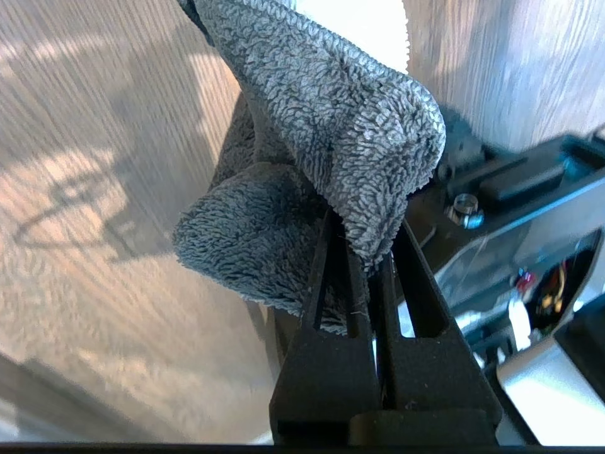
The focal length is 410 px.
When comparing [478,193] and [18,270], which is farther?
[18,270]

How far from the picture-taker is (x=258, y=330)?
0.707 metres

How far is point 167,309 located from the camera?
1.930 ft

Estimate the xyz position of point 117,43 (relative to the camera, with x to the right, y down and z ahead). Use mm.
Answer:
(-160, -159, 368)

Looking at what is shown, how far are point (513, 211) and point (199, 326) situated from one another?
47.2cm

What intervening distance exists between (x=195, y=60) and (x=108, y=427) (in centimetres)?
59.4

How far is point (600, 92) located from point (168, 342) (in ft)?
2.815

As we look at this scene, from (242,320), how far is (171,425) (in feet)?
0.911

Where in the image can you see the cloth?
[328, 145]

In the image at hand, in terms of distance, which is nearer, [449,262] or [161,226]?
[449,262]

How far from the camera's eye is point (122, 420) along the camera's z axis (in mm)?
694

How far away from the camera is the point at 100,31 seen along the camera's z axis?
35.9 cm

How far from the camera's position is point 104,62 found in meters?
0.373

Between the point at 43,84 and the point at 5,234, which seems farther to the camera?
the point at 5,234

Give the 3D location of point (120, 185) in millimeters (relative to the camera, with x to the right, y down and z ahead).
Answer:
(-193, -44, 451)

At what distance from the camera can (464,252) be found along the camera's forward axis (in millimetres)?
354

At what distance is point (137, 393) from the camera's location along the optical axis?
672mm

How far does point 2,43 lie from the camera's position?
33.7cm
